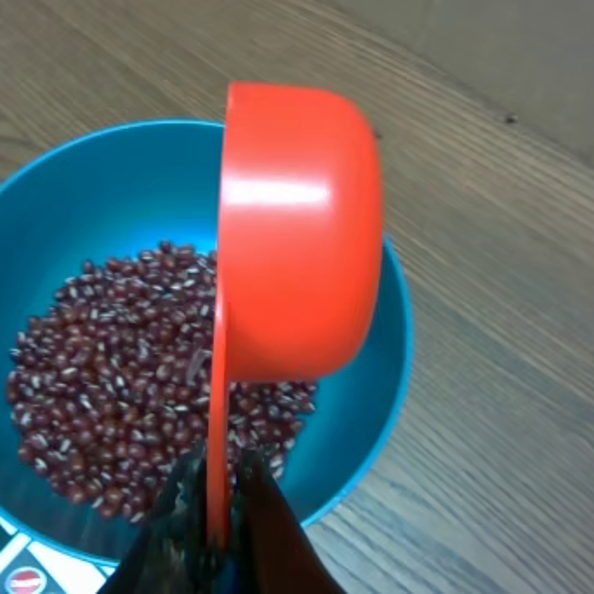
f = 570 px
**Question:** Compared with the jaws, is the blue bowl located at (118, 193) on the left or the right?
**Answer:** left

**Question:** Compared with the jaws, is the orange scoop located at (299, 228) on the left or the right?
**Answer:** right

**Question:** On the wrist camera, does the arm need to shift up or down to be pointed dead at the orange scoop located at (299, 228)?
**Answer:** up

